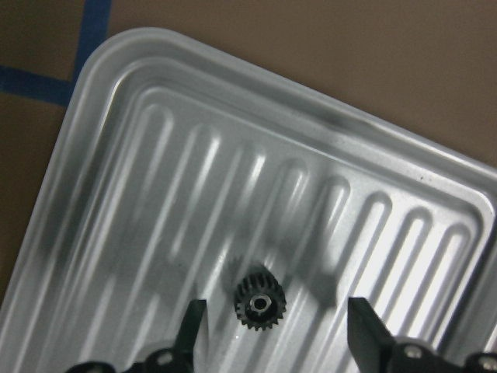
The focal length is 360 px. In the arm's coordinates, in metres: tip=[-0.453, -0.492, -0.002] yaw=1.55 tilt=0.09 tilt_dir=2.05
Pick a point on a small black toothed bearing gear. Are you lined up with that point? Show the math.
Small black toothed bearing gear: pixel (259, 295)
Where the gripper would land: (276, 316)
Error right in the image ≈ -0.008 m
Error up in the image ≈ 0.012 m
Image right, in the arm's axes = (cos(yaw), sin(yaw)) = (cos(1.55), sin(1.55)) = (0.021, 1.000)
Image up, in the arm's axes = (-sin(yaw), cos(yaw)) = (-1.000, 0.021)
Move = error right · image right + error up · image up = -0.008 · (0.021, 1.000) + 0.012 · (-1.000, 0.021) = (-0.012, -0.008) m
New position = tip + move = (-0.453, -0.492) + (-0.012, -0.008) = (-0.465, -0.500) m
Distance to move = √((-0.012)² + (-0.008)²) = 0.014 m
Lined up (within 0.02 m)? 0.014 < 0.02, so yes
